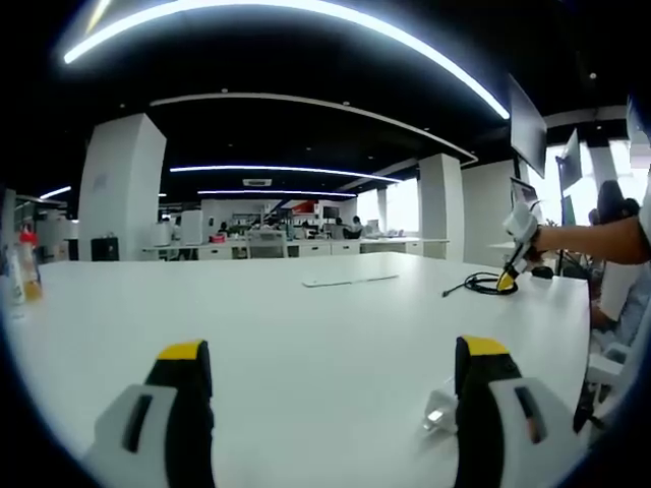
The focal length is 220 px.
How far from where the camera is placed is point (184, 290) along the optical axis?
0.46 m

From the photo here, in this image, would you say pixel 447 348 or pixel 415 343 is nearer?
pixel 447 348

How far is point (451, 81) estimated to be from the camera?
1.83 meters

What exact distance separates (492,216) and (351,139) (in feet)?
12.23

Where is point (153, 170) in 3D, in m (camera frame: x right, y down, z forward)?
(-2.730, -1.126, 2.331)

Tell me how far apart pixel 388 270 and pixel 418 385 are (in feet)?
1.96

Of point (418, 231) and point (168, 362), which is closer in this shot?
point (168, 362)

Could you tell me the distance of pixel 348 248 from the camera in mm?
2782

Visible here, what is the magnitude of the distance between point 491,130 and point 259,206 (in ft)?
18.77

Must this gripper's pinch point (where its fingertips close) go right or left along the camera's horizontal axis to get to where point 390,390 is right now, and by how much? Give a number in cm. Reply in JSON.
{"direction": "right", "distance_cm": 5.9}

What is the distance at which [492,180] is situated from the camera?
3.92 m

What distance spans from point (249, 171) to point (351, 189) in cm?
286.4

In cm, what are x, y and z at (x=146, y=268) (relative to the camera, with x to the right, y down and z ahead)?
(-79.5, 11.3, 67.6)

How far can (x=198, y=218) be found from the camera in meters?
2.14

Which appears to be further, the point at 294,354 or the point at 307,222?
the point at 307,222

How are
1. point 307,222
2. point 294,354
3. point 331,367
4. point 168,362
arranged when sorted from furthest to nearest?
point 307,222, point 294,354, point 331,367, point 168,362

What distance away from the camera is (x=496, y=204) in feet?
12.67

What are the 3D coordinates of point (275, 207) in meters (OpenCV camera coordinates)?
(-1.469, -0.951, 5.634)

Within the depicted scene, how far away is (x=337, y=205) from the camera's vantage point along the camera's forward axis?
19.533ft

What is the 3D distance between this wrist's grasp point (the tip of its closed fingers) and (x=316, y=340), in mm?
166

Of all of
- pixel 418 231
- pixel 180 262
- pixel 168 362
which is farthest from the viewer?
pixel 418 231

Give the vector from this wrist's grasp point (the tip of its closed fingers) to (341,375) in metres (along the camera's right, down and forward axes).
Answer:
(0.015, 0.085, 0.064)

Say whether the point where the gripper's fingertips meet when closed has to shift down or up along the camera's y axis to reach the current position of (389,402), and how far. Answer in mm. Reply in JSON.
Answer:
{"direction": "down", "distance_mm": 87}

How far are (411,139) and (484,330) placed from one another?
4396mm

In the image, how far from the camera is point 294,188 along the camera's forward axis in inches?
223.00

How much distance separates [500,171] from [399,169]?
2.75m

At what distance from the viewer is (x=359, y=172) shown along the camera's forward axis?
5635 mm
